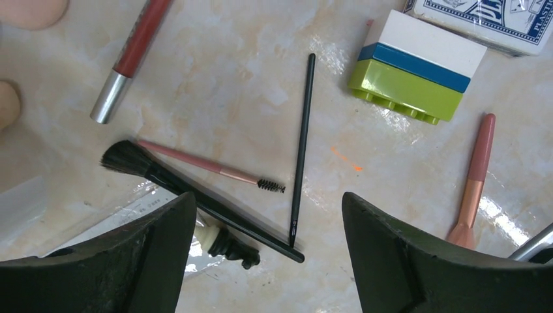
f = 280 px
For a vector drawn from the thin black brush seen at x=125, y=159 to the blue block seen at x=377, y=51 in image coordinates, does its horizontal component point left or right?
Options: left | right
right
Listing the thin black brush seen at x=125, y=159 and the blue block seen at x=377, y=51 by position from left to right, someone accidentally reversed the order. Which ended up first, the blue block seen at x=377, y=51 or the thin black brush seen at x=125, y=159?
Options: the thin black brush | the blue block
the blue block
